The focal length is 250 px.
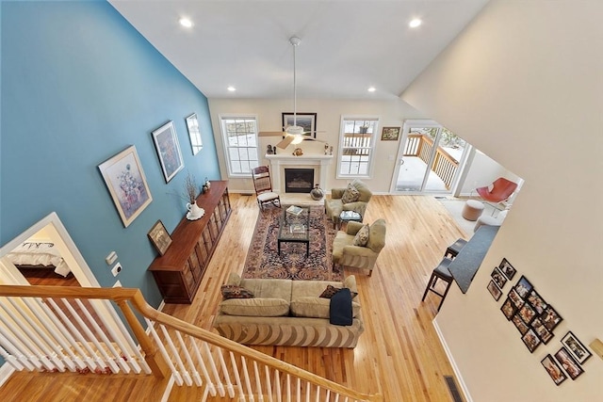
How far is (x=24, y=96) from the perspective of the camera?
7.25 ft

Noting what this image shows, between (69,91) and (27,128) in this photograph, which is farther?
(69,91)

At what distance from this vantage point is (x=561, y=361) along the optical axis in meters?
2.02

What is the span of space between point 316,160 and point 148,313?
18.9 ft

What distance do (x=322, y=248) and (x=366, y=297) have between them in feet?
4.72

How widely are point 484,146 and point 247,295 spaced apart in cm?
345

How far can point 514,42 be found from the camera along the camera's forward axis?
2.52m

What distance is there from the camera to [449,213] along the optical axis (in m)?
6.69

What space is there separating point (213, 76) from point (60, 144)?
3227mm

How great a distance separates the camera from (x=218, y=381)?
1.91m

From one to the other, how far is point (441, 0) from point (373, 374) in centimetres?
470

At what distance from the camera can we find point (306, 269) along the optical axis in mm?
4961

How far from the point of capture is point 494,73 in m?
2.79

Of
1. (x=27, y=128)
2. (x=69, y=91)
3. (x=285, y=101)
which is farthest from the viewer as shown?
(x=285, y=101)

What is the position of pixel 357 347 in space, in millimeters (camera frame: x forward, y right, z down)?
(3645, 808, 2119)

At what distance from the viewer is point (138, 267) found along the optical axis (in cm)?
360

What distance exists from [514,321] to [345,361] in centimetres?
207

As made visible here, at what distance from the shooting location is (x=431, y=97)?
14.1 ft

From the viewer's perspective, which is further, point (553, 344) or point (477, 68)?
point (477, 68)

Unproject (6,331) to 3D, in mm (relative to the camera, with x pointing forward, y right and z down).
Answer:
(1742, -2036, 903)

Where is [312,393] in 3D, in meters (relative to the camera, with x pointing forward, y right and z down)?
(3.01, 0.13, 2.30)

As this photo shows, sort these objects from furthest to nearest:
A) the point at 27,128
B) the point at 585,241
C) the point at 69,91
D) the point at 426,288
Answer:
the point at 426,288
the point at 69,91
the point at 27,128
the point at 585,241
